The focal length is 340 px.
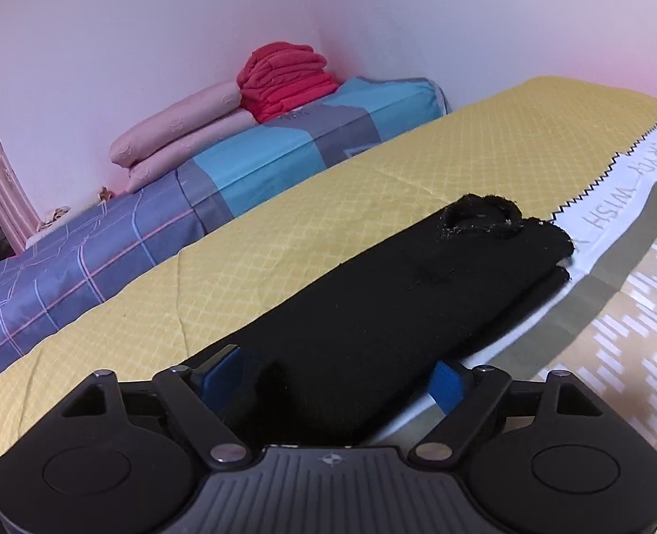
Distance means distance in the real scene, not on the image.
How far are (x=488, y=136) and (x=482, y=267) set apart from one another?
9.61 inches

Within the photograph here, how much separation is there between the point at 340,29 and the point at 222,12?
18.95 inches

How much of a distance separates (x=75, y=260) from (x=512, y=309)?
88.3 centimetres

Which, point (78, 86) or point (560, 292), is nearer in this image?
point (560, 292)

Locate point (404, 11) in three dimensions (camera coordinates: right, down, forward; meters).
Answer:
(0.216, -0.732, 0.797)

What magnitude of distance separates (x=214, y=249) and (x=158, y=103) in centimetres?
116.0

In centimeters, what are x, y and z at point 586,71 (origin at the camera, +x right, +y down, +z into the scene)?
(48.7, -37.0, 45.0)

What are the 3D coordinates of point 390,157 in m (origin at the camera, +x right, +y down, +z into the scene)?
(0.069, -0.123, 0.376)

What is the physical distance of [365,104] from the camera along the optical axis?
0.870m

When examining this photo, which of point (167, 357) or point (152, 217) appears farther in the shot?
point (152, 217)

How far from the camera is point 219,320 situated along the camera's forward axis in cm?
24.4

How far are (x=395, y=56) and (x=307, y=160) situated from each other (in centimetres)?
51.1

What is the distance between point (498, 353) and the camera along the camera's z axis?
0.470 ft

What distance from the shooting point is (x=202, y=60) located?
1143 mm

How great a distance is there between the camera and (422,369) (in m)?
0.134

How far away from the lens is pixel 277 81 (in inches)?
44.48

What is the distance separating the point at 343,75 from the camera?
127.0cm

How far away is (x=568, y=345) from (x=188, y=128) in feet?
3.779

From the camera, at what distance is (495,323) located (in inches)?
6.01

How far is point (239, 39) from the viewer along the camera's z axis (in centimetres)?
115.8

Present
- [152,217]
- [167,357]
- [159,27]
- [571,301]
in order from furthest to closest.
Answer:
[159,27] → [152,217] → [167,357] → [571,301]

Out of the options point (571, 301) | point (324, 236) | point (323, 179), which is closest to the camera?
point (571, 301)

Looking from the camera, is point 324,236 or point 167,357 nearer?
point 167,357
